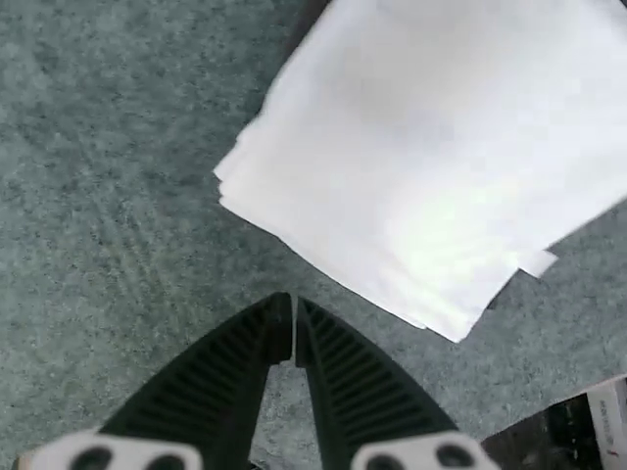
Give an estimate of the distance between point column 155, row 168 and the folded white shirt near column 442, row 147. [centimeters]
14.6 centimetres
which is deeper point column 382, row 401 or point column 48, row 352
point column 48, row 352
How much greater is the camera distance to point column 63, row 152 than to the folded white shirt near column 442, row 147 (centimeters)?
3.7 centimetres
How far away does point column 398, row 450 sit from the point where this was shot (centimeters)?
7.5 centimetres
For this image, determine the depth of point column 479, row 140. [centimeters]
18.8 centimetres
Which has the lower depth value, point column 155, row 168 or point column 452, row 128?
point column 452, row 128
